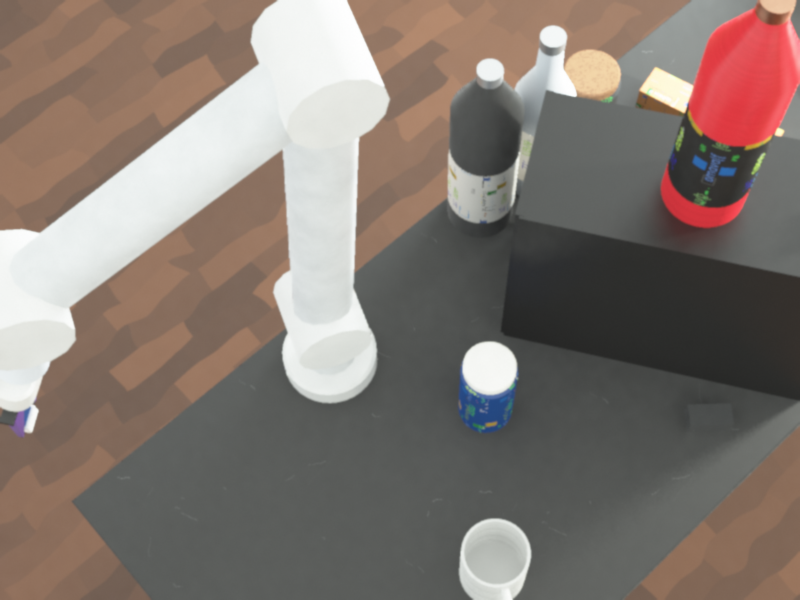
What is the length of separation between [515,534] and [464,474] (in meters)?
0.131

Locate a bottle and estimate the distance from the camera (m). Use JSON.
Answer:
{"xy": [732, 114], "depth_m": 1.094}

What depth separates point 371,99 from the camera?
0.994 metres

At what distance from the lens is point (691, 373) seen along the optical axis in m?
1.516

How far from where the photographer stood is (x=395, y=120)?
2499mm

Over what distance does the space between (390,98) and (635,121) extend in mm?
1242

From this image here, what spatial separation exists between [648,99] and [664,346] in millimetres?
392

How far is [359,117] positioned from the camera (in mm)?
1011

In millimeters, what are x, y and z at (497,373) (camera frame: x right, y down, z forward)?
(111, 84, 1381)

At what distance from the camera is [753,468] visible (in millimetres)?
1472

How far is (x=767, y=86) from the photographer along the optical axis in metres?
1.058

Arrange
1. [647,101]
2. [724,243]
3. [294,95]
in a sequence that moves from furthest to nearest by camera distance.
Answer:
1. [647,101]
2. [724,243]
3. [294,95]

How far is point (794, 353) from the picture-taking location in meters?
1.399

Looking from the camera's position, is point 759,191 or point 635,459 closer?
point 759,191

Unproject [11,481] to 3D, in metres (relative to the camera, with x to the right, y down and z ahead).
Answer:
(-0.699, 0.326, 2.179)

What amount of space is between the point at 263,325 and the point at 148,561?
0.904 m

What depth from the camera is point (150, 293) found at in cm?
233.8
